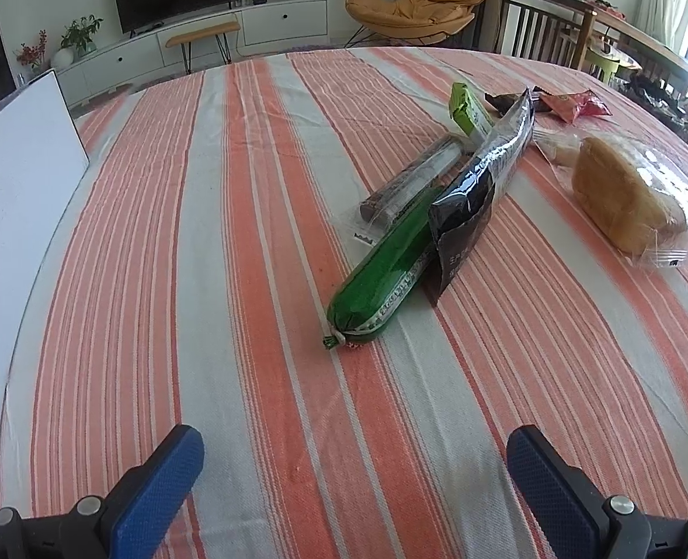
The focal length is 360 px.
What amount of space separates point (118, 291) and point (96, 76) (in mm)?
2849

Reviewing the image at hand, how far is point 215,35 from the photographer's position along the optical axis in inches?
77.86

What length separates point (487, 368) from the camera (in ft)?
0.435

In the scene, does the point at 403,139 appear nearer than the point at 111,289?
No

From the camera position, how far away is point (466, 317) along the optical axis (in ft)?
0.488

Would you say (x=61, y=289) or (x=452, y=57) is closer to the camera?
(x=61, y=289)

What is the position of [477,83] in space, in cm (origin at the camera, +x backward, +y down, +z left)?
(-35.4, -23.2, -15.0)

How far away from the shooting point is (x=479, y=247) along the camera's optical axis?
0.176 metres

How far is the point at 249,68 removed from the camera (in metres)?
0.388

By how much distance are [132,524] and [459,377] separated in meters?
0.120

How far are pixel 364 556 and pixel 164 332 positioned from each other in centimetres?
12.2

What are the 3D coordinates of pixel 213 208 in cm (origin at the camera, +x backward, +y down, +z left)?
(-20.0, -4.3, 7.6)

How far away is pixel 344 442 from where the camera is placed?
0.379ft

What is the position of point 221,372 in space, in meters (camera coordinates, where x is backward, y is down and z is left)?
(-0.133, 0.035, 0.048)

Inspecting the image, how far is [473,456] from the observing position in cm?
11.0

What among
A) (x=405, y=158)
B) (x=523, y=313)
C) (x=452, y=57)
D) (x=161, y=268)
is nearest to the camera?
(x=523, y=313)

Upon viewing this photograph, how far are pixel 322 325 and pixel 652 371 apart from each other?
0.165 m

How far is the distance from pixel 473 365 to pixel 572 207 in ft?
0.491

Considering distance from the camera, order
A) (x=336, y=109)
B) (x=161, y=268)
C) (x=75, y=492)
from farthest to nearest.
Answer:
(x=336, y=109) > (x=161, y=268) > (x=75, y=492)

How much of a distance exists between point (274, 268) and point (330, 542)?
119 mm

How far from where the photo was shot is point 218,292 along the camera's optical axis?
15.9 cm

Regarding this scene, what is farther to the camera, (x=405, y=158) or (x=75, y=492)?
(x=405, y=158)

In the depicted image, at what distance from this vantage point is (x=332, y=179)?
214 millimetres
